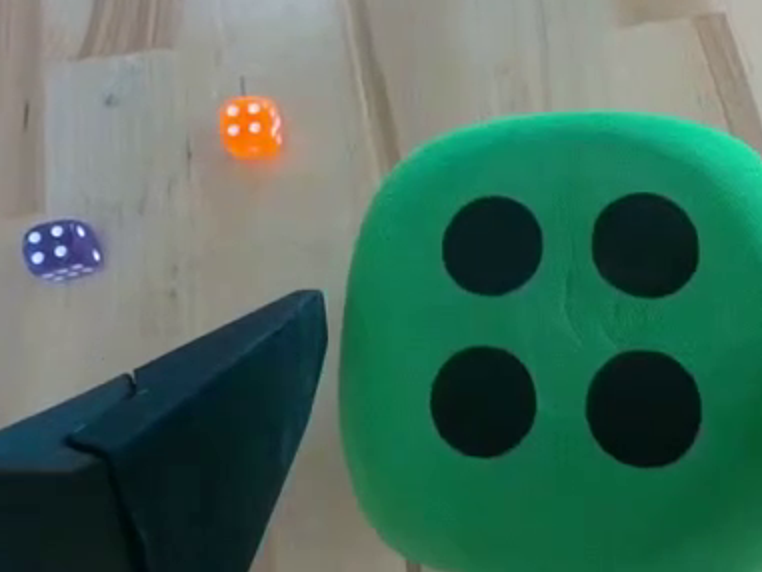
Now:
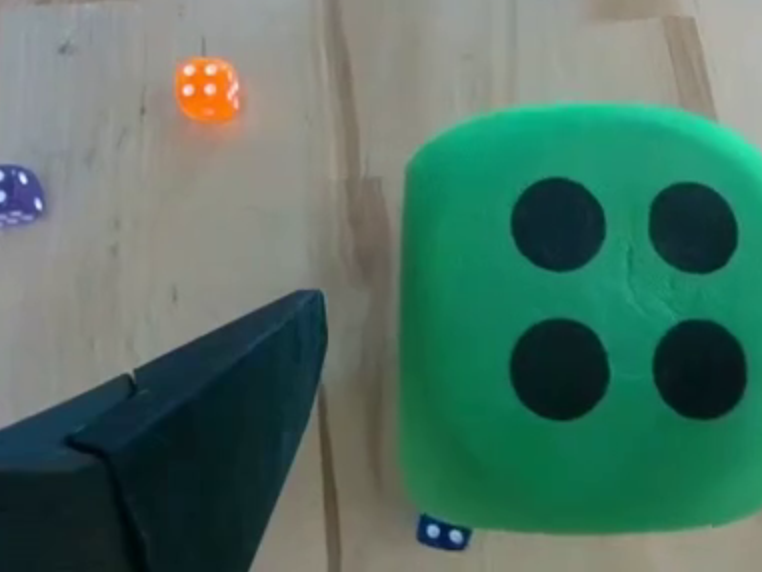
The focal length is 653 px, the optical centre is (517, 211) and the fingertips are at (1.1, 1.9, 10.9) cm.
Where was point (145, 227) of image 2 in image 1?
[200, 269]
